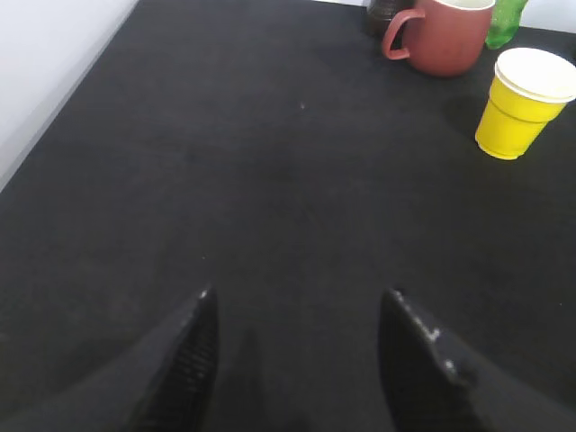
[INFO] the spot at (197,118) observed depth: 15.9 in
[INFO] the spot at (130,82) observed depth: 17.1 in
[INFO] the spot at (319,376) observed depth: 10.0 in
[INFO] the spot at (119,85) observed depth: 16.9 in
[INFO] the spot at (447,213) observed depth: 13.6 in
[INFO] the spot at (454,308) observed depth: 11.4 in
[INFO] depth reading for the spot at (93,246): 12.0 in
[INFO] distance between the spot at (197,118) and the spot at (447,213): 9.1 in
